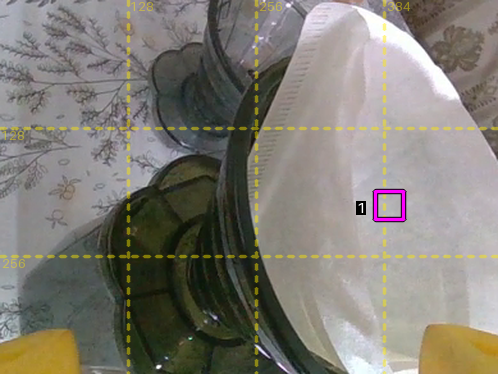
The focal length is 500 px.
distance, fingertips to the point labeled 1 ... 9.1 centimetres.
